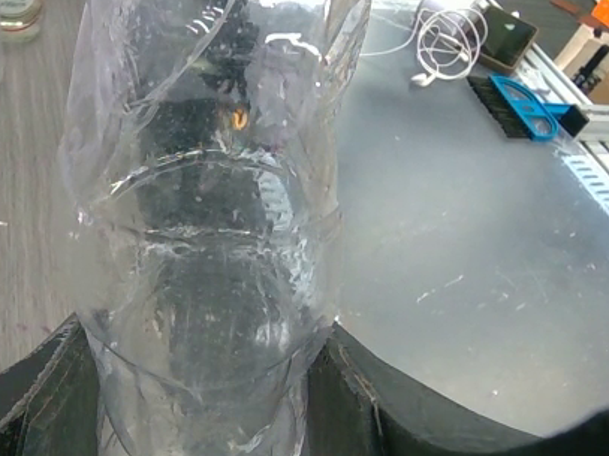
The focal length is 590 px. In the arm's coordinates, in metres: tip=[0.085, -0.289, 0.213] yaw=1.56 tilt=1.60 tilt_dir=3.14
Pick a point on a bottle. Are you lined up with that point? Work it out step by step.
Bottle: at (228, 9)
Where the gripper would land if it went straight down: (205, 324)
Offset right in the image ≈ -0.009 m (measured in the arm's xy plane; from this camera angle, the point appears right of the landing spot)
Offset up in the image ≈ 0.013 m
Image right, in the arm's axes = (cos(yaw), sin(yaw)) = (cos(1.56), sin(1.56)) = (0.011, 1.000)
Image up, in the arm's axes = (-sin(yaw), cos(yaw)) = (-1.000, 0.011)
Move = offset right × image right + offset up × image up = -0.009 × (0.011, 1.000) + 0.013 × (-1.000, 0.011) = (-0.013, -0.009) m
Goal = tip + move = (0.085, -0.289) + (-0.013, -0.009) = (0.072, -0.298) m
Length of the move = √((-0.013)² + (-0.009)²) = 0.016 m
Lined up (within 0.02 m)? 0.016 < 0.02, so yes
